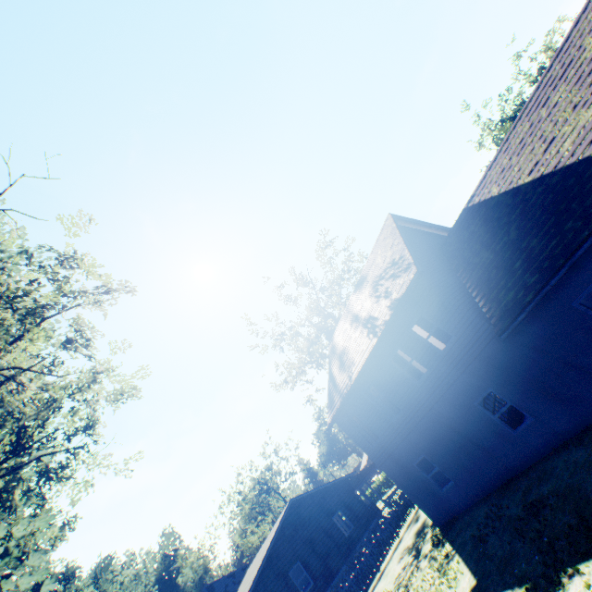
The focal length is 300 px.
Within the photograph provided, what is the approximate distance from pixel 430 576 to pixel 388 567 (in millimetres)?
6985

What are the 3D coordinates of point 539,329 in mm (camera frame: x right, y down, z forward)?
(7848, 1087, 9531)

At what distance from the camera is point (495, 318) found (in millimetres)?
10508

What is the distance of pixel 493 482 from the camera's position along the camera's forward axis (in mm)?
11875

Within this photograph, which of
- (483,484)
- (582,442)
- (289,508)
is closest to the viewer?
(582,442)

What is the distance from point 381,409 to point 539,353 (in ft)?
24.5

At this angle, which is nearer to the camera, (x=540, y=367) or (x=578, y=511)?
(x=578, y=511)

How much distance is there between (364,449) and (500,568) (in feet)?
28.2

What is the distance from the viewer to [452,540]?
11.9 meters

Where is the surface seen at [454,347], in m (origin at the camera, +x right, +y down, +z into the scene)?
(6.20, 2.01, 11.56)

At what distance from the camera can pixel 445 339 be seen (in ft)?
39.8

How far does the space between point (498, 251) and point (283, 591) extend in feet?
81.1

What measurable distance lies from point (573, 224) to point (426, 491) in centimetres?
1295

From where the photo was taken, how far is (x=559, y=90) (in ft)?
34.5

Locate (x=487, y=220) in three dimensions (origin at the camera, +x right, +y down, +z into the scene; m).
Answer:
(8.07, -3.19, 12.51)

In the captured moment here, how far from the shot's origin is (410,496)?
15047 millimetres

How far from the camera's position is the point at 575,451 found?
29.3ft

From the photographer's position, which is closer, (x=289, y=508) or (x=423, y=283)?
(x=423, y=283)

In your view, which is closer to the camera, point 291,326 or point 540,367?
point 540,367

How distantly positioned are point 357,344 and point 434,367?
4.61 metres

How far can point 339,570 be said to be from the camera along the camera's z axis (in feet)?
70.5

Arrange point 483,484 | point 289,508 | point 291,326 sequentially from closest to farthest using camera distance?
point 483,484, point 289,508, point 291,326

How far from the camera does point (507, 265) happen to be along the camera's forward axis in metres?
10.6
